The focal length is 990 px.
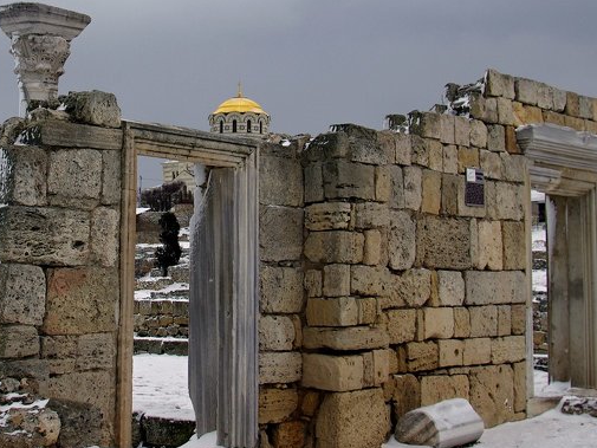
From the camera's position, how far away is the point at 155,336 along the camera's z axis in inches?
706

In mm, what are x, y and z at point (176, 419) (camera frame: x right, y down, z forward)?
(-1047, 1655, 8607)

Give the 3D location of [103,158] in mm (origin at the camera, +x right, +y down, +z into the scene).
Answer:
(-1357, -448, 6829)

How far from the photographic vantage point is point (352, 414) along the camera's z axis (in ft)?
27.9

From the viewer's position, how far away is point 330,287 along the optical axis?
8.46 metres

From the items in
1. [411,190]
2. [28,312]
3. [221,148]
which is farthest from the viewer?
[411,190]

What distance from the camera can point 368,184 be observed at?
8605 millimetres

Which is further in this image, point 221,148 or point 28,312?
point 221,148

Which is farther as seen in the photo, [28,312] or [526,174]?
[526,174]

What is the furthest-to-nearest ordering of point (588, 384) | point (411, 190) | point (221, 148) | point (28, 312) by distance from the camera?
point (588, 384) → point (411, 190) → point (221, 148) → point (28, 312)

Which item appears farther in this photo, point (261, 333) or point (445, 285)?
point (445, 285)

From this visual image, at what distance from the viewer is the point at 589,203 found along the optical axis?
12.1 m

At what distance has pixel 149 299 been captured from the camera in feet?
66.2

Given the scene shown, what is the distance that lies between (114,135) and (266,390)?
264cm

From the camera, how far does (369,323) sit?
8671mm

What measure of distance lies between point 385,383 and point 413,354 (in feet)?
1.54

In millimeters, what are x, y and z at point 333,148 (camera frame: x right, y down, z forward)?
(293, -645, 8535)

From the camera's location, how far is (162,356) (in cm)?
1597

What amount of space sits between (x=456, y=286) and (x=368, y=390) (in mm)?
1727

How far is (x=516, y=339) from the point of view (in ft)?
34.9

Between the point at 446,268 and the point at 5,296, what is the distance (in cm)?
482

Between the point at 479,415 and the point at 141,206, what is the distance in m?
41.6

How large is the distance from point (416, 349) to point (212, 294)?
2.19m
